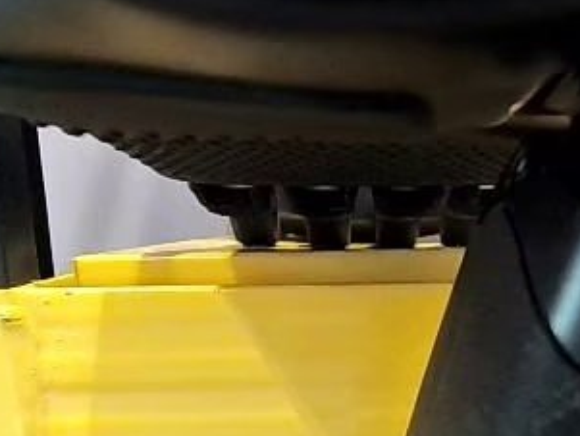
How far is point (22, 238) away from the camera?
6.30 inches

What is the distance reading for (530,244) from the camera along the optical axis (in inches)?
2.29

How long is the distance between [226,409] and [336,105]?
0.102 meters

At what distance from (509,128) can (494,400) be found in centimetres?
3.1

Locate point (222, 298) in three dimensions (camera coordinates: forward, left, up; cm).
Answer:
(13.7, 1.5, -1.9)

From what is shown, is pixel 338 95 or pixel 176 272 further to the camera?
pixel 176 272

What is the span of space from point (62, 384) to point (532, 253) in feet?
0.416

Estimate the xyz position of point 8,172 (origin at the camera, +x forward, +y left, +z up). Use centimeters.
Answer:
(15.8, 6.8, 1.0)

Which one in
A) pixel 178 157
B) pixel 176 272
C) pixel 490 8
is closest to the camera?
pixel 490 8

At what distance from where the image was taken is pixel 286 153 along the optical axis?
82 mm

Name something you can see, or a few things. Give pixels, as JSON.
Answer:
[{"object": "yellow beam", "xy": [210, 394]}]

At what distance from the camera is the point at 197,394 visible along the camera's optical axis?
0.469ft

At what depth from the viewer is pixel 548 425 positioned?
0.056m

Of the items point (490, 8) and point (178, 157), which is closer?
point (490, 8)

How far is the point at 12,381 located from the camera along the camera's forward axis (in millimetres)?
151

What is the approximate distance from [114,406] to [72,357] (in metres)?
0.015

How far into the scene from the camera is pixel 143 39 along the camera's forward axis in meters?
0.058

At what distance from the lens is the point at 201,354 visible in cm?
14.1
